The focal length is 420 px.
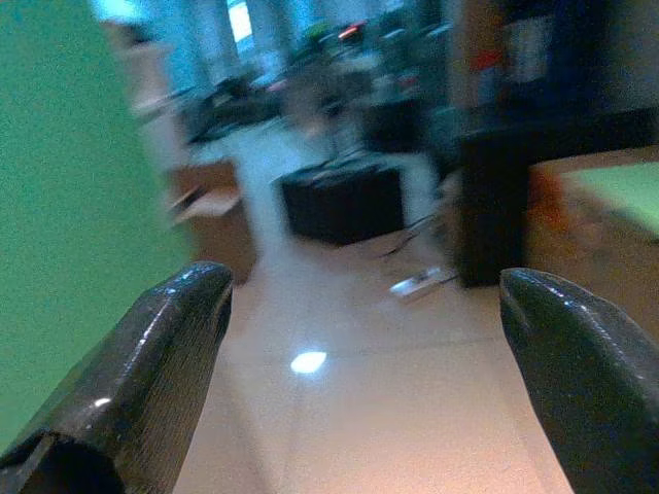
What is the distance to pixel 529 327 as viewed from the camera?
0.088m

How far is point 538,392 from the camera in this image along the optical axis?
0.281 ft

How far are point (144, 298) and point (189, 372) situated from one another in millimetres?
16

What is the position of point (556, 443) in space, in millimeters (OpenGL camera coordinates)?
(42, -37, -79)

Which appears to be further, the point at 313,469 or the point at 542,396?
the point at 313,469

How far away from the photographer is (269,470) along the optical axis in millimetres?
846

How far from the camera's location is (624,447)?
0.061 m

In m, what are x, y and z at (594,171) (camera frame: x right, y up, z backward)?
(0.484, 0.145, -0.768)

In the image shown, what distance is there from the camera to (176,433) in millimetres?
72

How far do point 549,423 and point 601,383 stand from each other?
0.021 meters

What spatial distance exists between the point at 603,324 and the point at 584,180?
31.28 inches

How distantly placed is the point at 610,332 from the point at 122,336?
0.080 metres

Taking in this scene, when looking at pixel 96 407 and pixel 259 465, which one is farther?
pixel 259 465

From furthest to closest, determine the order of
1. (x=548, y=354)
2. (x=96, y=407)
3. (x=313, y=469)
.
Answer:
(x=313, y=469)
(x=548, y=354)
(x=96, y=407)

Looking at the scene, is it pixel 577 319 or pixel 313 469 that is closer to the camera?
pixel 577 319

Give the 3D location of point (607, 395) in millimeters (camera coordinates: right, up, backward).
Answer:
(42, -23, -64)

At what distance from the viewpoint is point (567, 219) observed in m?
0.849

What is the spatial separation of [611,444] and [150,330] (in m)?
0.074

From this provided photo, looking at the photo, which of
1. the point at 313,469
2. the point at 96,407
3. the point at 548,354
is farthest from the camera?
the point at 313,469

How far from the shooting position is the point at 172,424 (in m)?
0.070

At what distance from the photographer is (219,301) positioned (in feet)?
0.296

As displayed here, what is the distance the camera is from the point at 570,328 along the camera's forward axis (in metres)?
0.074
